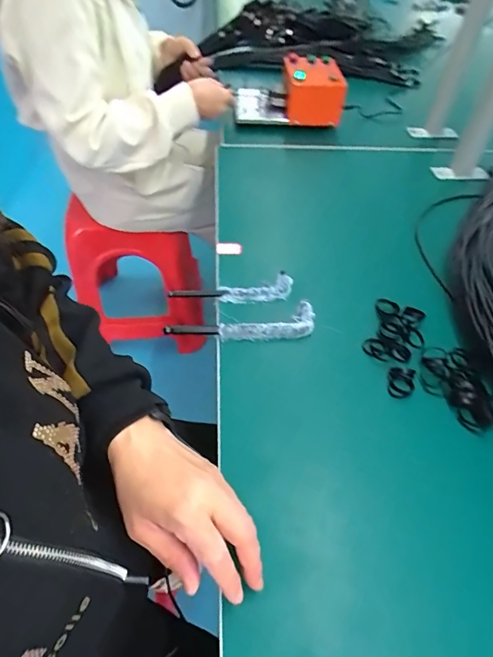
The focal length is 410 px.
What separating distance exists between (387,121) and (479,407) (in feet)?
2.36

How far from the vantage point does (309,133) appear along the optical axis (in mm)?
808

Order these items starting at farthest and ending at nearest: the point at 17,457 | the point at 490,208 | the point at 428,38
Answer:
the point at 428,38
the point at 490,208
the point at 17,457

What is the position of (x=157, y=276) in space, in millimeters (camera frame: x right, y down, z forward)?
(-336, -199, 1552)

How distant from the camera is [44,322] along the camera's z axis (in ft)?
1.15

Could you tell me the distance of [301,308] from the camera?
51.5cm

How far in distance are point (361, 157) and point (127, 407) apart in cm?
68.6

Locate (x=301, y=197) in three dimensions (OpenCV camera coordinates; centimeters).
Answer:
(12.0, -28.5, 89.4)

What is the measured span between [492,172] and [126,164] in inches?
26.33

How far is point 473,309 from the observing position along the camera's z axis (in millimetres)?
463

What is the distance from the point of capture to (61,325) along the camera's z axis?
36.3 cm

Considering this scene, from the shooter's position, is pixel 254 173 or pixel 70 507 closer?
pixel 70 507

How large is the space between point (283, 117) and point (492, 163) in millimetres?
412

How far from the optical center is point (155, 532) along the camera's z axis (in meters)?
0.29

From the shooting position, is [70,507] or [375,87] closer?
[70,507]

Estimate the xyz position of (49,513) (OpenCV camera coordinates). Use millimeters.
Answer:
(-111, 104, 231)

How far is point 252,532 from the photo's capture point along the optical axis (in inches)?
11.77

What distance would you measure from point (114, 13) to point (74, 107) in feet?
0.65

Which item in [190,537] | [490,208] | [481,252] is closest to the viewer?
[190,537]

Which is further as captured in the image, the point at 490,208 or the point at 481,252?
the point at 490,208

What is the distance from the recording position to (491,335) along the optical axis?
0.45 meters

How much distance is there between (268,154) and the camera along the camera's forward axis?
0.84 m

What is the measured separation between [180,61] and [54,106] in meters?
0.32
